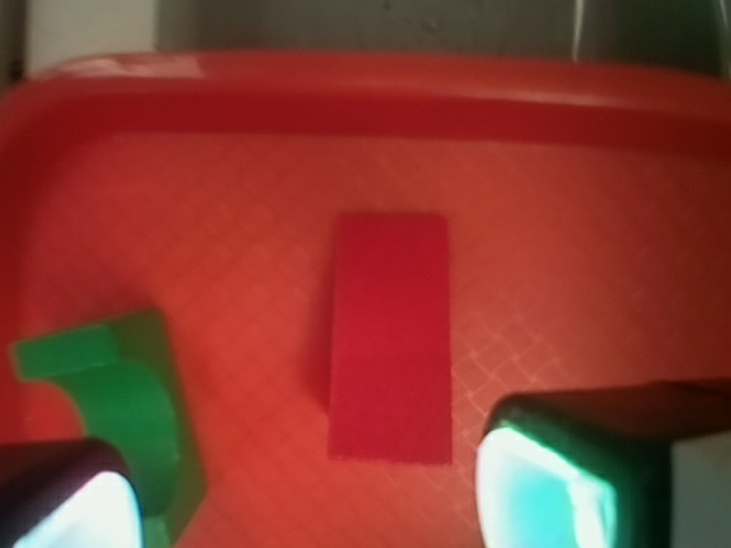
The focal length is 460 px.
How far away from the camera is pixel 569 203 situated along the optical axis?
0.137 meters

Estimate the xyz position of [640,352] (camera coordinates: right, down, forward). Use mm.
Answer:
(80, 23, 138)

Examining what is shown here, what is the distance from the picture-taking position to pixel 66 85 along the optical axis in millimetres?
116

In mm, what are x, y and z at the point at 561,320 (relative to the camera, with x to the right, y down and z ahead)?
(57, 13, 137)

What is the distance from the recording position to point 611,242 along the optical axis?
13.8cm

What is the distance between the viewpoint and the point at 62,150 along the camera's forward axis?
0.420 ft

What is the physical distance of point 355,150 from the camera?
134 millimetres

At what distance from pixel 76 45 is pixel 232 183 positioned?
0.226 ft

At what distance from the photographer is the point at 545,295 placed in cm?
13.7

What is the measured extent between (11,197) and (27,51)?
4.9 centimetres

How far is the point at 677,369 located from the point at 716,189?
0.178 ft

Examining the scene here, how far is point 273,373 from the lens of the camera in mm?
133

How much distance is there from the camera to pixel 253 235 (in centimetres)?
13.2

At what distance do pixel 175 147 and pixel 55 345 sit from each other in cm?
6.5
